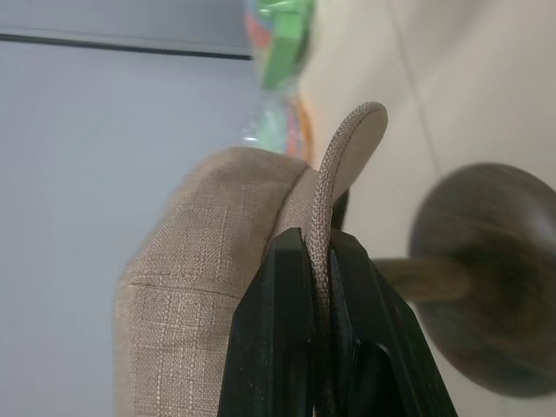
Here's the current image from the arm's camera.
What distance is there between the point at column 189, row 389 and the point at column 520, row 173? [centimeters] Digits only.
17.4
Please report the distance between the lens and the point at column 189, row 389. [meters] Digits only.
0.092
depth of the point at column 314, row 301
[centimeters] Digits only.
7.1
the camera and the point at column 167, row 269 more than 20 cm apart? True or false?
False.
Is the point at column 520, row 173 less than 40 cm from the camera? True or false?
True.
